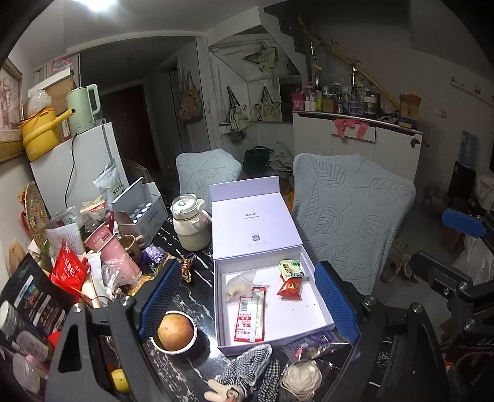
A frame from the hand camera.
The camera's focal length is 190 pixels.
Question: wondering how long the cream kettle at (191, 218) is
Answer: Approx. 166 mm

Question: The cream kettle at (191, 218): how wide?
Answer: Approx. 110 mm

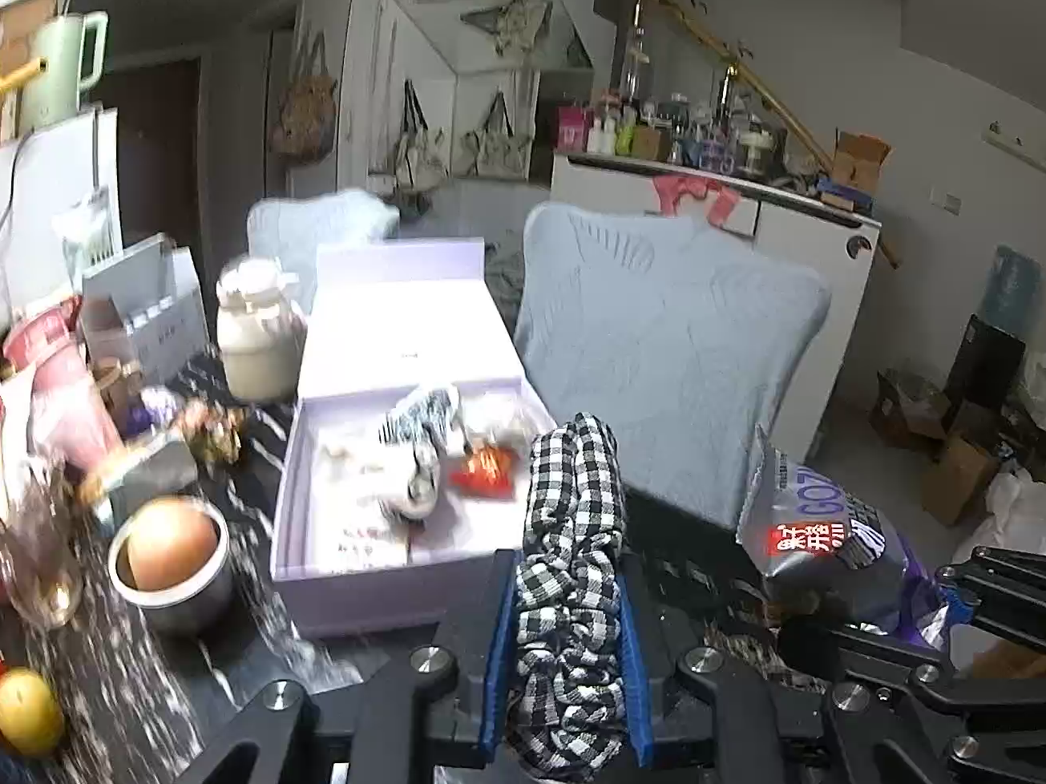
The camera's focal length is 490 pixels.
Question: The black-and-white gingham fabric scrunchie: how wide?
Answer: Approx. 22 mm

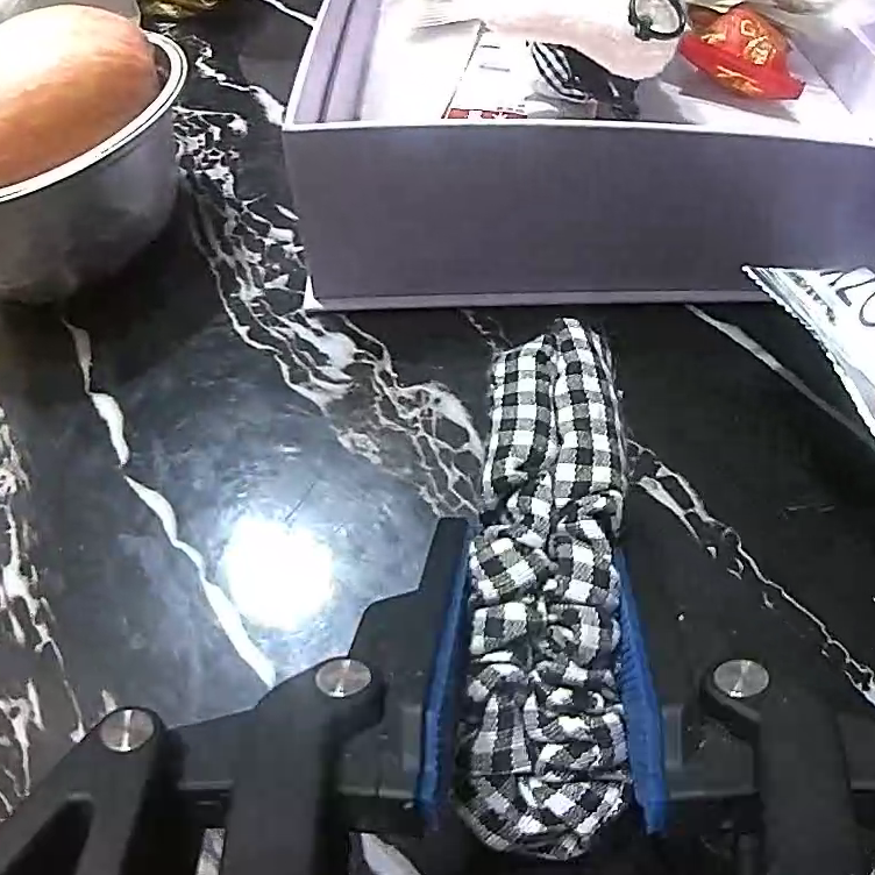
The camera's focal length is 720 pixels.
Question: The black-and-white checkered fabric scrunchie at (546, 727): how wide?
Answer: Approx. 22 mm

